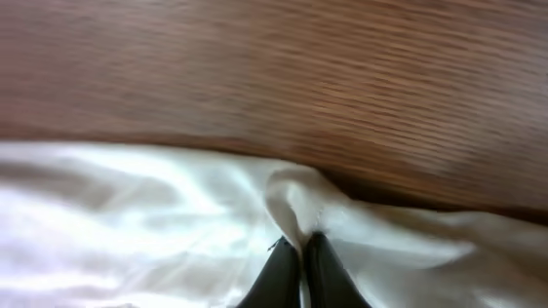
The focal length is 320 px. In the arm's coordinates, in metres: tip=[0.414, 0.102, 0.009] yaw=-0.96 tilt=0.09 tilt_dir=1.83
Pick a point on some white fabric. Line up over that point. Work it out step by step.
White fabric: pixel (141, 225)
Going straight down, the gripper lands at: (311, 223)
Offset right in the picture: about -0.061 m
Offset up in the picture: about -0.006 m
Picture right, in the arm's axes = (cos(yaw), sin(yaw)) = (cos(-0.96), sin(-0.96)) = (0.574, -0.819)
Picture up, in the arm's axes = (-sin(yaw), cos(yaw)) = (0.819, 0.574)
Move = offset right * picture right + offset up * picture up = -0.061 * (0.574, -0.819) + (-0.006) * (0.819, 0.574) = (-0.040, 0.047) m
Target = tip + move = (0.414, 0.102) + (-0.040, 0.047) = (0.374, 0.149) m
Distance to move = sqrt((-0.040)^2 + 0.047^2) = 0.062 m
Already lined up (within 0.02 m)? 0.062 >= 0.02, so no
